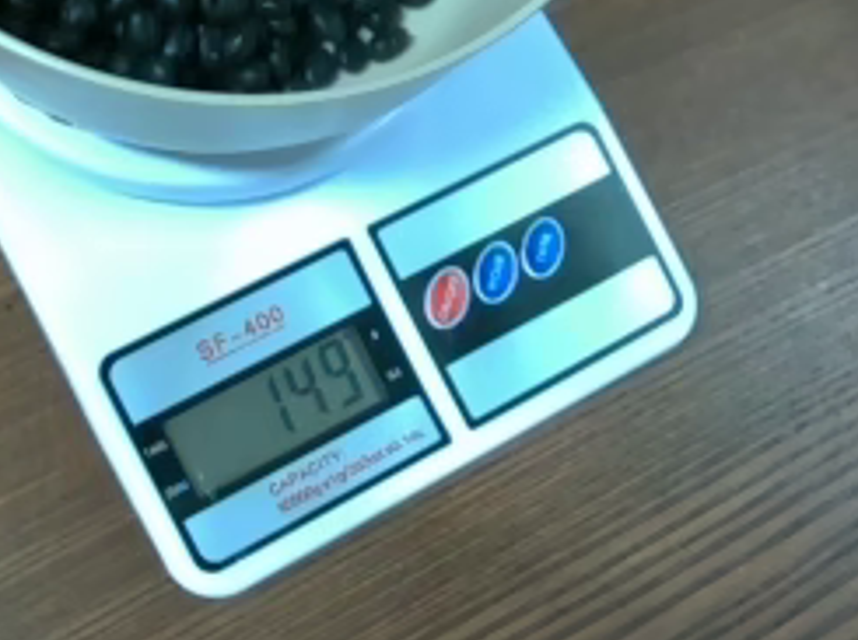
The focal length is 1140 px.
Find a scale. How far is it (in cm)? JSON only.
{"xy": [341, 306], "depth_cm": 27.4}
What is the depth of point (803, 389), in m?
0.311
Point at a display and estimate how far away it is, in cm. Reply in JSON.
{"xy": [316, 386], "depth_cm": 27.3}
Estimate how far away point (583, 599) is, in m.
0.289
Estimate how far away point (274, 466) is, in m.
0.267
